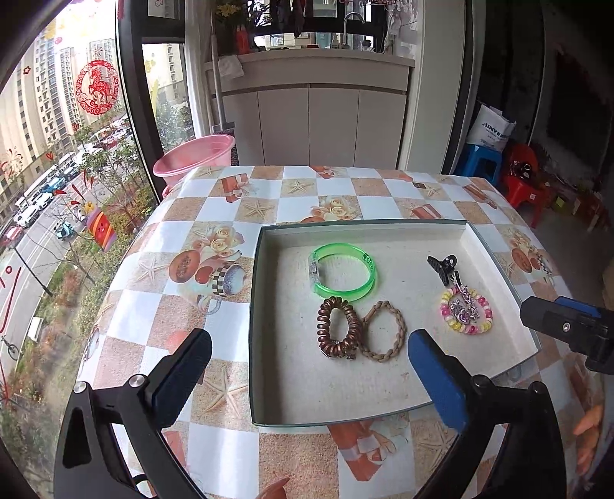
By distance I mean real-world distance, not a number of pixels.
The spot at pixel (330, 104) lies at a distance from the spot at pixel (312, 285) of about 1.285 metres.
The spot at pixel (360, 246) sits 0.292 metres from the camera.
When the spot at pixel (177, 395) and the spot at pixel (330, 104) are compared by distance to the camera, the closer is the spot at pixel (177, 395).
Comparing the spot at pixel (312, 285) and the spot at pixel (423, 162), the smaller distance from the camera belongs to the spot at pixel (312, 285).
